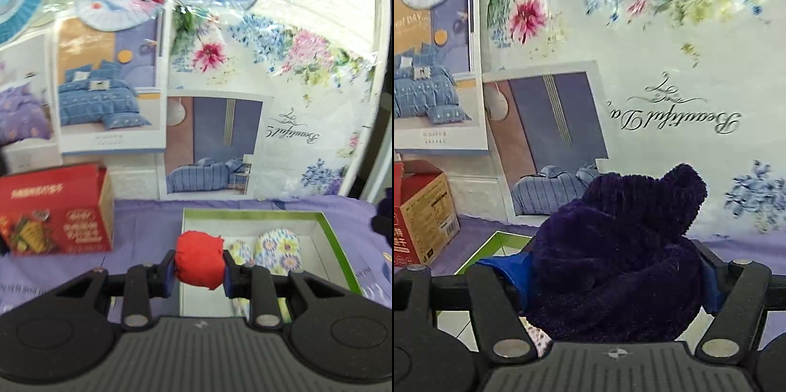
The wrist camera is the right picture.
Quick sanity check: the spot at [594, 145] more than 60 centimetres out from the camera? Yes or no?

no

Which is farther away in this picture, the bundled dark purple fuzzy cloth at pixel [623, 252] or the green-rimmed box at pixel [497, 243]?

green-rimmed box

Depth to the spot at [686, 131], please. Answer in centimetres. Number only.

40.5

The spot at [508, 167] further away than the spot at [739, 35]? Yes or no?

yes

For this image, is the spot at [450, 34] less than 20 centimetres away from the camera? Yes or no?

no

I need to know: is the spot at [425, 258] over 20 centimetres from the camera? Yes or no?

yes

